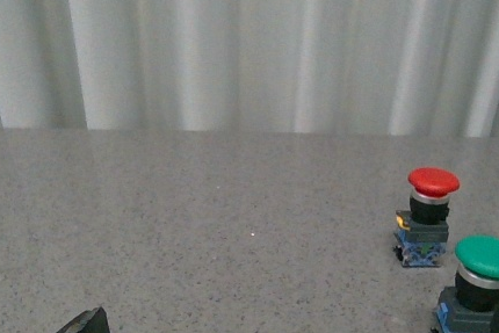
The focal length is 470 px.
narrower than 60 mm, the red-capped button at [433, 182]? Return a boolean.

true

Give me the range from the camera to the red-capped button at [433, 182]. Roughly is fine.

around 349 mm

I want to know how far the green button at [487, 255] is from the camera. Roughly is fine.

around 265 mm

